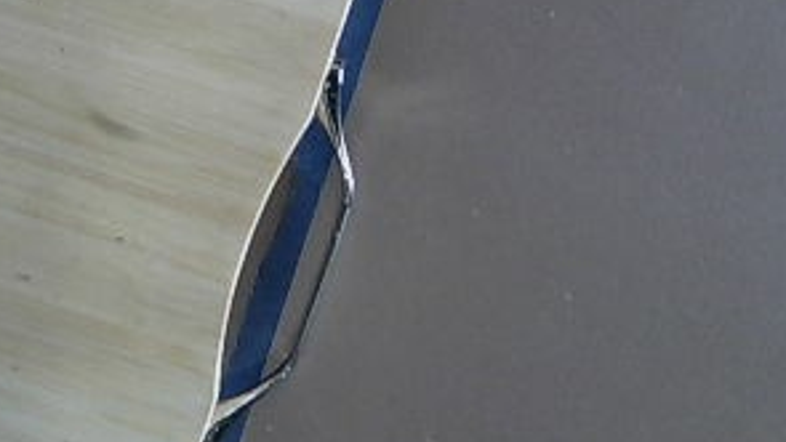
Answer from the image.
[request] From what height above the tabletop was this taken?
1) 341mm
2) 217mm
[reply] 1) 341mm
